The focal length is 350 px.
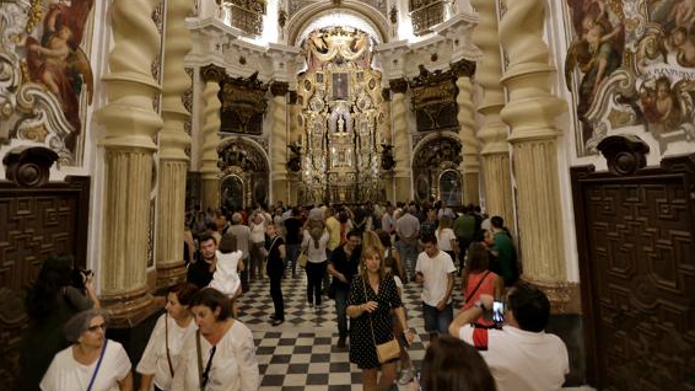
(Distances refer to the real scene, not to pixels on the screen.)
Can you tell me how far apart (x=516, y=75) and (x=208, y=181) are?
10583 millimetres

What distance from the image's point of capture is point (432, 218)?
8410mm

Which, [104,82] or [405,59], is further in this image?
[405,59]

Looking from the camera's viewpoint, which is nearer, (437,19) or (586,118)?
(586,118)

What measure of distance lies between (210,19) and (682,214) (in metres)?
13.9

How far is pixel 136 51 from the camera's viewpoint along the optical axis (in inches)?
132

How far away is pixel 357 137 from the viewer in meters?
18.2

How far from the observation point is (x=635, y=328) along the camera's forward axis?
2735 mm

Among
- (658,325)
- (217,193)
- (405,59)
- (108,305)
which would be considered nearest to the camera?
(658,325)

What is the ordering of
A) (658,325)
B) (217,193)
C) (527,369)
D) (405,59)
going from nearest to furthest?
(527,369)
(658,325)
(217,193)
(405,59)

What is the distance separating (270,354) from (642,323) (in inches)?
143

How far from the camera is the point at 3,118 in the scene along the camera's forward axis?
229cm

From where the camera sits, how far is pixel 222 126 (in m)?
13.6

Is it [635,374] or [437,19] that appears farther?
[437,19]

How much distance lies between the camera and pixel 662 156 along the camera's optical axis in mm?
2392

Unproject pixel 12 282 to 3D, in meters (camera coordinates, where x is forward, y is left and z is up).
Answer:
(2.40, 2.30, -0.59)

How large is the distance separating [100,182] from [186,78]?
2.15m

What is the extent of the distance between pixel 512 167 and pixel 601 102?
1327 mm

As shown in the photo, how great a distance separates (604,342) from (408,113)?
13.1m

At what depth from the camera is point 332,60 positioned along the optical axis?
59.8 feet

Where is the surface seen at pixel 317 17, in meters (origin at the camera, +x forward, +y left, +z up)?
(16.38, 1.44, 8.46)

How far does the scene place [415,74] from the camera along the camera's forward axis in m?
14.9

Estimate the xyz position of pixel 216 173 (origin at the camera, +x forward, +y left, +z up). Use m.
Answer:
(12.05, 4.53, 0.76)
